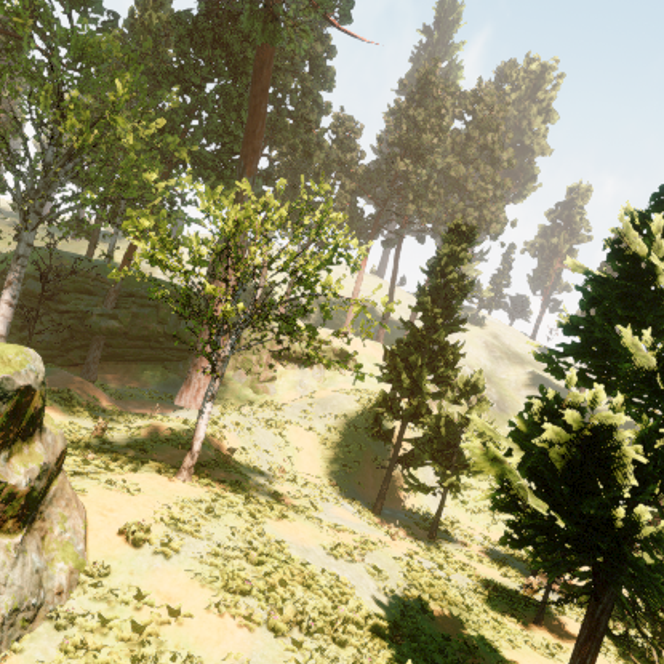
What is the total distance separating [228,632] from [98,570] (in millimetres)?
3156

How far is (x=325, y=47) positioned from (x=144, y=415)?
37.4 m

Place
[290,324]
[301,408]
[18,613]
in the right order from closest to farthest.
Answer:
1. [18,613]
2. [290,324]
3. [301,408]

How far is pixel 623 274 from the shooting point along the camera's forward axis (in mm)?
9396

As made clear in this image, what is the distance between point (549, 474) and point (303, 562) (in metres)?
9.39

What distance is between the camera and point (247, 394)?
40079 mm

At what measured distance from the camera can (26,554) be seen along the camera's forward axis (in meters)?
9.66

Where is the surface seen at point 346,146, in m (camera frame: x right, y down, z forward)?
(1.82, -19.34, 56.92)

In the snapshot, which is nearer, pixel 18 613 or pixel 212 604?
pixel 18 613

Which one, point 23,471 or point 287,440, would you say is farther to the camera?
point 287,440

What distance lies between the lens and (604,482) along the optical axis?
22.4ft

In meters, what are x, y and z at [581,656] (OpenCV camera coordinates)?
(4.49, 5.84, 8.31)

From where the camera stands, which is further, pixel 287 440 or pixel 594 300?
pixel 287 440

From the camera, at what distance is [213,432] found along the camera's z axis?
25374 millimetres

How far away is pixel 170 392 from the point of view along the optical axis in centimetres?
3738

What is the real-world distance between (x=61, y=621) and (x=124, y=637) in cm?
116

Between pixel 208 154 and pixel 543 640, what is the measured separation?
3522cm

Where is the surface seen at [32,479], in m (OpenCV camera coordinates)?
(-5.54, 2.81, 9.78)

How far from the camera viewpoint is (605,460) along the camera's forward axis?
6.79 m

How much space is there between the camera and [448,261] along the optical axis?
26.5m

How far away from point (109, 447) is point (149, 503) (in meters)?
8.24

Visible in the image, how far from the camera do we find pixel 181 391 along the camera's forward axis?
2954cm

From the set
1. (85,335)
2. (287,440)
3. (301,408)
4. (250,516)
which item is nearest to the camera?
(250,516)
